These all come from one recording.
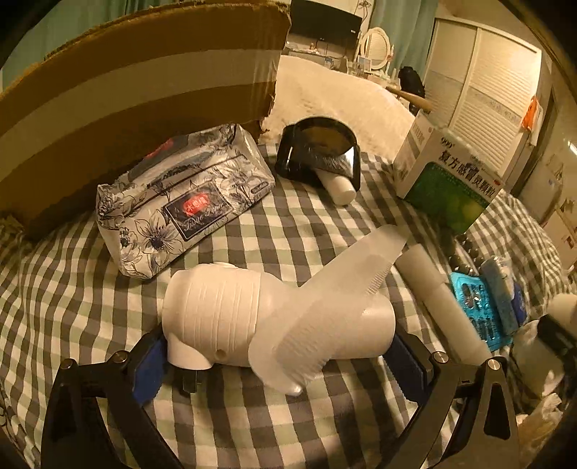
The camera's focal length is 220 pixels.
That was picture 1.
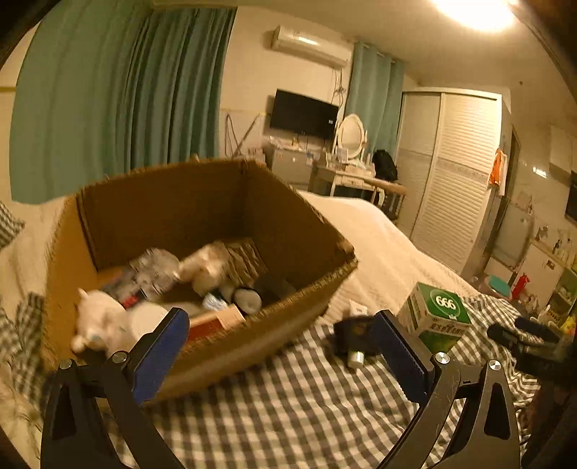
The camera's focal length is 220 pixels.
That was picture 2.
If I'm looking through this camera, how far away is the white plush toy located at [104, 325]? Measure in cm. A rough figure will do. 13 cm
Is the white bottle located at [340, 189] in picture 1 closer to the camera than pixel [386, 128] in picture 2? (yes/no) Yes
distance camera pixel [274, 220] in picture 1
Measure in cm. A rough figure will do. 14 cm
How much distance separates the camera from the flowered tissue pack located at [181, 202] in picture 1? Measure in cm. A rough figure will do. 12 cm
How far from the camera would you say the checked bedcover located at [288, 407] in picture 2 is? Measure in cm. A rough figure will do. 18 cm
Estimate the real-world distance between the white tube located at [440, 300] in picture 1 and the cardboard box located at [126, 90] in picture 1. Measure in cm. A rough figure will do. 24 cm
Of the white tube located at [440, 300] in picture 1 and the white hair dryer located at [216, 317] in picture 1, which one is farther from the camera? The white tube
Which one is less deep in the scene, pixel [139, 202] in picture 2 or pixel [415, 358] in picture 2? Pixel [415, 358] in picture 2
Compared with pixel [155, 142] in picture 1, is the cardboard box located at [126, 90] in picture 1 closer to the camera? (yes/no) Yes
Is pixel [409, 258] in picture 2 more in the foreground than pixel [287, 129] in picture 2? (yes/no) Yes
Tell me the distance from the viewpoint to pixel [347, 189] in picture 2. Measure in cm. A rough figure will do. 207 cm
